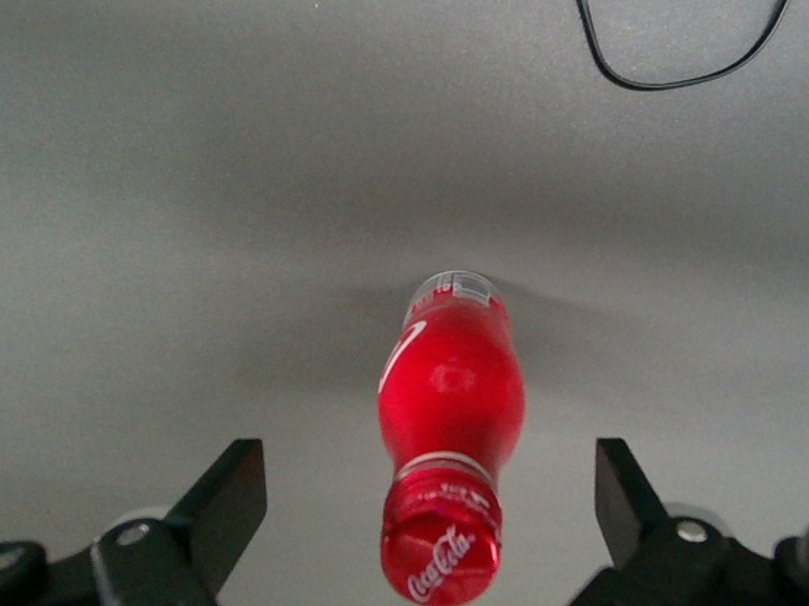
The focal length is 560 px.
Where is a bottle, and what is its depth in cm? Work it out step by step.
Position in the image: (449, 391)
Opposite edges: (384, 439), (518, 437)
Size in the image = √((518 − 384)² + (439 − 437)²) = 134 px
Real size ≈ 4.4 cm
Distance = focal length × real size ÷ size in the image = 560 × 4.4 ÷ 134 = 18.4 cm
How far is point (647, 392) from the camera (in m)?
0.305
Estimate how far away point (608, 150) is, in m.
0.283
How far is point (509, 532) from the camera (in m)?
0.320
